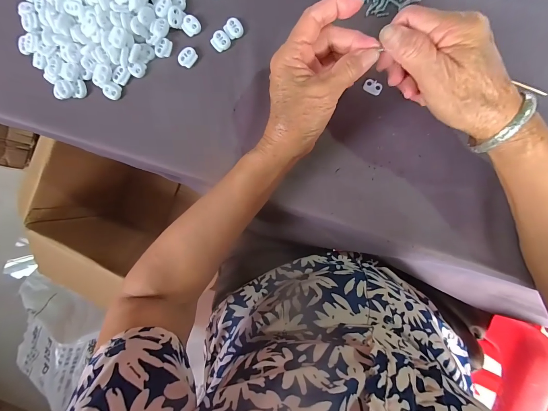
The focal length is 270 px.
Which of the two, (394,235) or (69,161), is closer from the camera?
(394,235)

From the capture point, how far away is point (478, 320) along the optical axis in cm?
37.4

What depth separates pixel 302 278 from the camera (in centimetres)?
34.3

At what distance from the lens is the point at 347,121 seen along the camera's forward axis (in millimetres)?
288

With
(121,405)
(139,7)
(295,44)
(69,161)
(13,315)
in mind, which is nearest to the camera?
(121,405)

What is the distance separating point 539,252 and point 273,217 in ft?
0.858

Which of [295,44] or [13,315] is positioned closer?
[295,44]

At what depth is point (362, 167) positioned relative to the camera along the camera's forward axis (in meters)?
0.289

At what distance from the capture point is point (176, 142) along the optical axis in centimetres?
31.9

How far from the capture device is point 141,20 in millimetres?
291

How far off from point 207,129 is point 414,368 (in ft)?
0.997

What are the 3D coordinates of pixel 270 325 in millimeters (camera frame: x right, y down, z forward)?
(-3, 134, 308)

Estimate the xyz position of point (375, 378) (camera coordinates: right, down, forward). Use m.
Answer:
(0.076, 0.129, 0.207)

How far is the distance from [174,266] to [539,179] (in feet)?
1.048

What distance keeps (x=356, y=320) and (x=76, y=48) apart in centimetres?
44.1

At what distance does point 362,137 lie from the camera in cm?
28.9

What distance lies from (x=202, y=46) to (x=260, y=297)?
0.316 metres

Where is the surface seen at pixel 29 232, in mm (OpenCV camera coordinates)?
(-545, 60, 600)

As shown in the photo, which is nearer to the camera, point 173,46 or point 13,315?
point 173,46

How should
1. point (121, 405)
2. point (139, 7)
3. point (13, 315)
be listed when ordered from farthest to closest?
point (13, 315)
point (139, 7)
point (121, 405)

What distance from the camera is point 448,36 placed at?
0.628 ft

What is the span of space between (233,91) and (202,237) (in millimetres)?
168

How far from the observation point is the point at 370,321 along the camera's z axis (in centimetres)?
28.8
